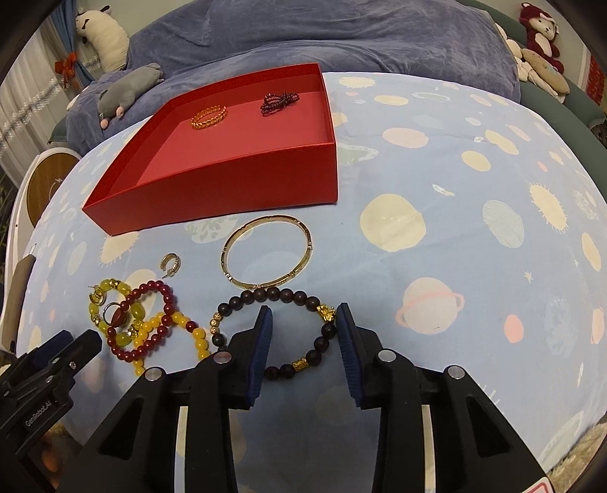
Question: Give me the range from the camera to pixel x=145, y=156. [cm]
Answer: 24.1 cm

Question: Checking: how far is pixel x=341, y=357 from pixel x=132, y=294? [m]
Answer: 0.150 m

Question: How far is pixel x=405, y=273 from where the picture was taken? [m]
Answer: 0.132 m

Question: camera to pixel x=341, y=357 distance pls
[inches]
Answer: 4.4 in

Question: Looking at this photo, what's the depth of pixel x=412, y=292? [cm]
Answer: 12.5 cm

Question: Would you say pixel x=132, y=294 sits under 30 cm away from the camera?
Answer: Yes

